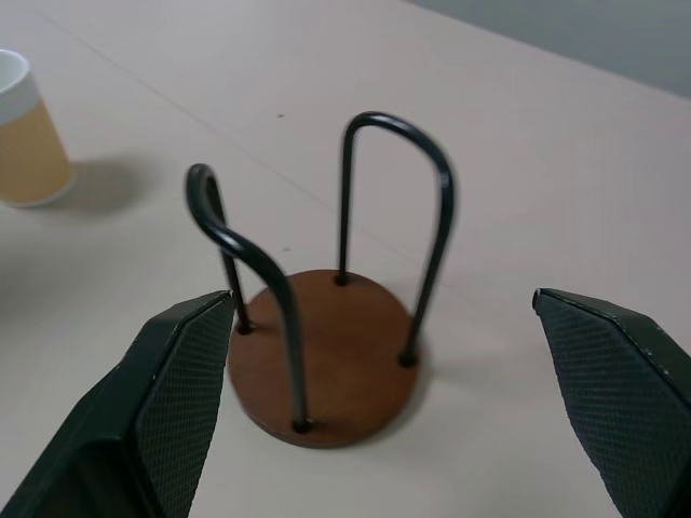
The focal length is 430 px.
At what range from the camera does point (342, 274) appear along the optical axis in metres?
0.245

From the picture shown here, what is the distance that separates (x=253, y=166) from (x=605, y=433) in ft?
1.008

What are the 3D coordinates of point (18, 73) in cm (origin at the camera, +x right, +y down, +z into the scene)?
(-21.4, -12.3, 28.0)

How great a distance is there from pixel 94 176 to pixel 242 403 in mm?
233

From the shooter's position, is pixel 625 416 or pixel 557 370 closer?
pixel 625 416

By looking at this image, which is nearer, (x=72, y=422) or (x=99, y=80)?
(x=72, y=422)

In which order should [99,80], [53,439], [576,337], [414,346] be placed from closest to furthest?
[53,439], [576,337], [414,346], [99,80]

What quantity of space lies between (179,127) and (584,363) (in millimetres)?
379

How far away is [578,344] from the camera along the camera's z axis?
0.278ft

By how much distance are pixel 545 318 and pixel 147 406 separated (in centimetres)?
8.5

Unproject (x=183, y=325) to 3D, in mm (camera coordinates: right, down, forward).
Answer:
(-28, 12, 75)

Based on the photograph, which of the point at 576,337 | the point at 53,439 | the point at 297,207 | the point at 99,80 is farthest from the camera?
the point at 99,80

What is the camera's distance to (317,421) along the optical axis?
198 millimetres

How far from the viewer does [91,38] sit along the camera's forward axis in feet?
1.640

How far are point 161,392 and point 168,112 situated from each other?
393mm

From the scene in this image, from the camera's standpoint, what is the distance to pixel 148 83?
1.420 ft

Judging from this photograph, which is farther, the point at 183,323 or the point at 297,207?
the point at 297,207

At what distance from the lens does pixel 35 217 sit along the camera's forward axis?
296 millimetres

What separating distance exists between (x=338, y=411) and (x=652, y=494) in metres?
0.149

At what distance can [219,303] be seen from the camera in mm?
91

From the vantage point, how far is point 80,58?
0.463 metres

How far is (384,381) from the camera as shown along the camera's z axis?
0.212 meters

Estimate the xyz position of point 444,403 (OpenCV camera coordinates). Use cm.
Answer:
(5.1, 7.1, 20.9)
